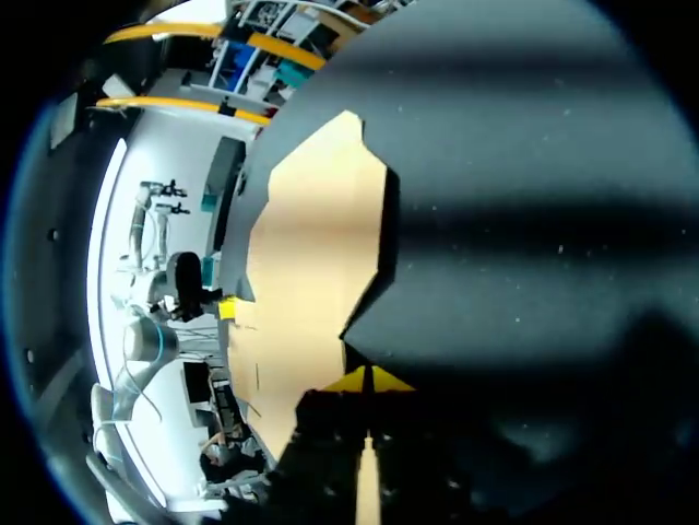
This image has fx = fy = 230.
Q: Based on this photo, what's the distance between the surface at [214, 287] and the surface at [176, 246]?
(a) 42 cm
(b) 23 cm
(c) 79 cm
A: c
Q: How far away from the viewer does the surface at [365, 293] sit?
(a) 8 cm
(b) 13 cm
A: b
Q: Does the surface at [508, 198] fall at a range of less than 20 cm from the camera?
(a) No
(b) Yes
A: b
